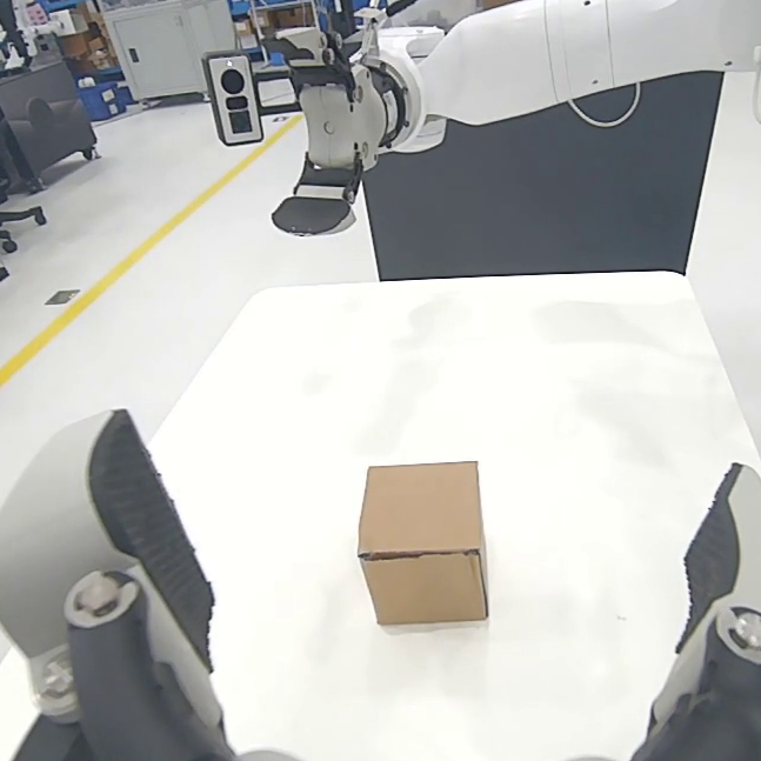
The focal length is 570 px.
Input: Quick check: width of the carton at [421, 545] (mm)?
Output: about 80 mm
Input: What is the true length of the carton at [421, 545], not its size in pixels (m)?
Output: about 0.115 m
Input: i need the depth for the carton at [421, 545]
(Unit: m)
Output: about 0.356 m
